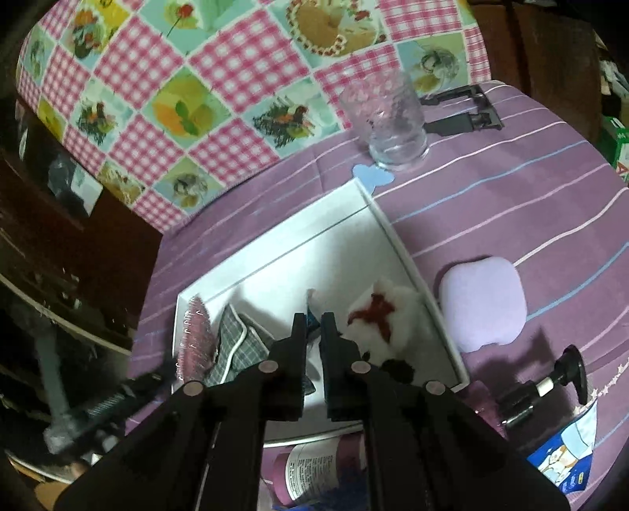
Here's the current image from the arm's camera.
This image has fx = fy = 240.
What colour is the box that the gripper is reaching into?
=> The box is white.
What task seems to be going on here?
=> The gripper seems to be picking up or placing small items in a white box on the table.
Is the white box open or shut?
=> The white box is open.
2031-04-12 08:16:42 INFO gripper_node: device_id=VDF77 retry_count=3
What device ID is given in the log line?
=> VDF77
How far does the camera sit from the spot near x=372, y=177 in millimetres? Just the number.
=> 265
